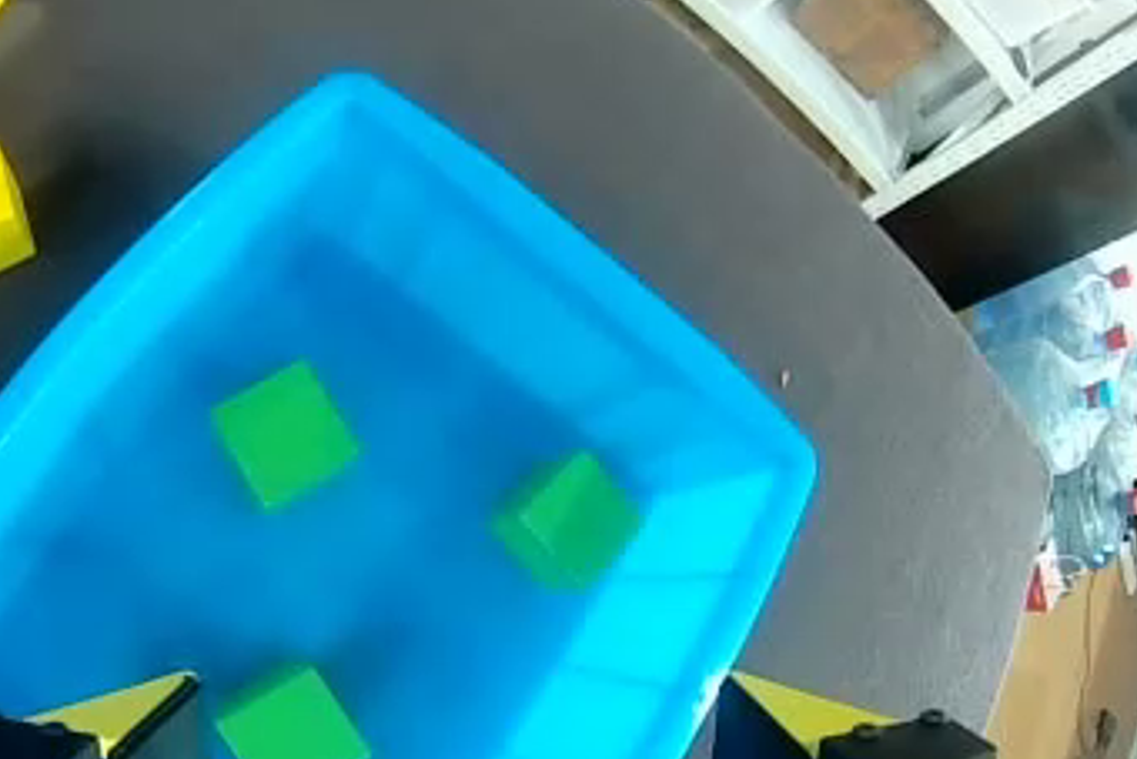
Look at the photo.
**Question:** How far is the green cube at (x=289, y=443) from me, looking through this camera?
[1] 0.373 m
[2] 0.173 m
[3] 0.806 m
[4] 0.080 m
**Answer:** 2

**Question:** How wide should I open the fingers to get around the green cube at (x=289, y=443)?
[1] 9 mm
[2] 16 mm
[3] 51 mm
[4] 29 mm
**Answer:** 4

